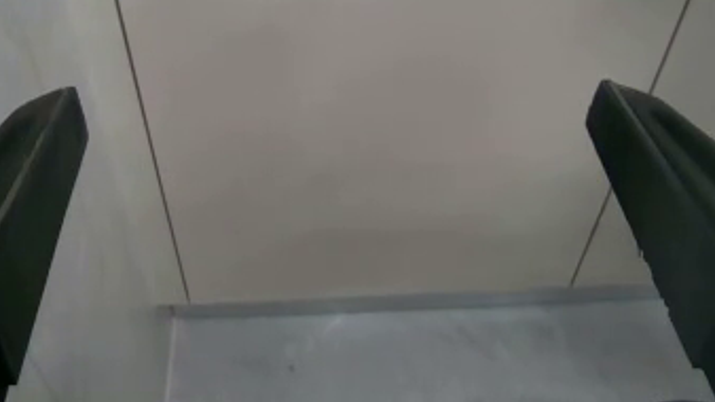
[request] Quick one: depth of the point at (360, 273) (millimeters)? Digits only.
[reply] 704
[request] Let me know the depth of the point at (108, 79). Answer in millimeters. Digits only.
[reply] 477
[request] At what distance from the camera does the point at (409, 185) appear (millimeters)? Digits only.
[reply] 611
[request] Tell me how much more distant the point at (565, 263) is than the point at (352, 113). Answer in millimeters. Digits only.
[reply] 190
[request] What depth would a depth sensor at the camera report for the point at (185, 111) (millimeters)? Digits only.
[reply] 512
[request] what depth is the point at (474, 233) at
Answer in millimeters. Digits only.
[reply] 675
